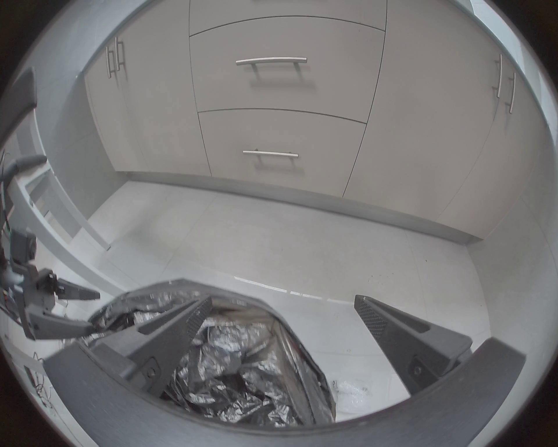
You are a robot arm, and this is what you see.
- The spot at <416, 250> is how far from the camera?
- Roughly 44.6 cm from the viewpoint.
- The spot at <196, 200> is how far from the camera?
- Roughly 59.1 cm from the viewpoint.
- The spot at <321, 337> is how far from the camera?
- Roughly 28.6 cm from the viewpoint.
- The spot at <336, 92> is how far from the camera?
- Roughly 25.1 cm from the viewpoint.
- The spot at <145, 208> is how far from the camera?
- Roughly 55.2 cm from the viewpoint.
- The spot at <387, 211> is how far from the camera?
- Roughly 47.7 cm from the viewpoint.
